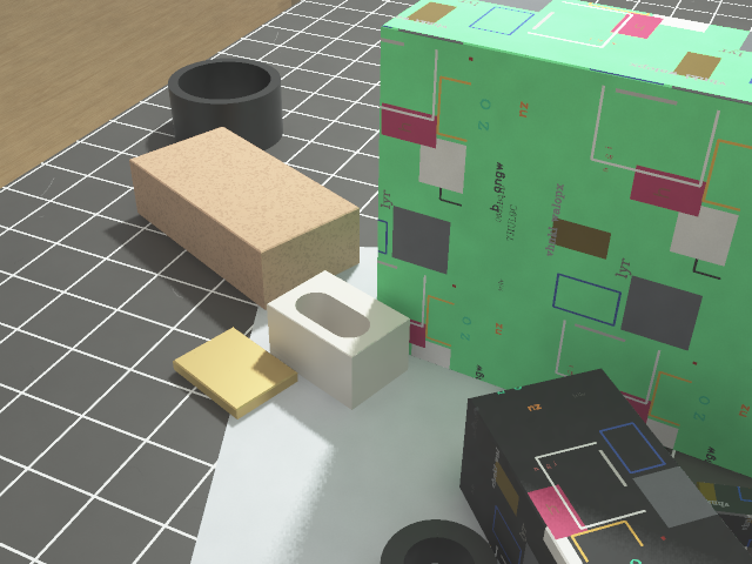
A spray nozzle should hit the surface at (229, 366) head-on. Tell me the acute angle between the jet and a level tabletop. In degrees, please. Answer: 90
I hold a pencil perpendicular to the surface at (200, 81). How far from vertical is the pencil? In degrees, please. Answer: 90
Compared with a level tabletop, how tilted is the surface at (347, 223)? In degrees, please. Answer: 90
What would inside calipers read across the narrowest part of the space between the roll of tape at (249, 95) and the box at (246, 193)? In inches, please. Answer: 1.4
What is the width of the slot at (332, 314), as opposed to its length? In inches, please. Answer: 0.9
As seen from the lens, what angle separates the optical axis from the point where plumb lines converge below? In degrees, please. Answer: 54
